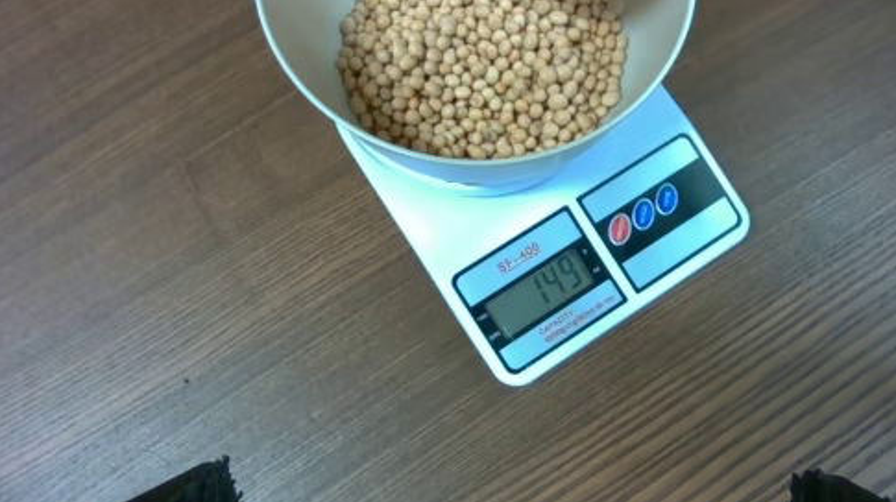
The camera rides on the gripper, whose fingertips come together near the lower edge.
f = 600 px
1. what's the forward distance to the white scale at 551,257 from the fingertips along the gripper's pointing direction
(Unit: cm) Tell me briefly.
19.7 cm ahead.
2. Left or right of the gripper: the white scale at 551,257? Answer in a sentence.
The answer is right.
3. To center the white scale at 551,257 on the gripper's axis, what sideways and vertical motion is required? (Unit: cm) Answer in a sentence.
Move 1.1 cm to the right and 4.3 cm down.
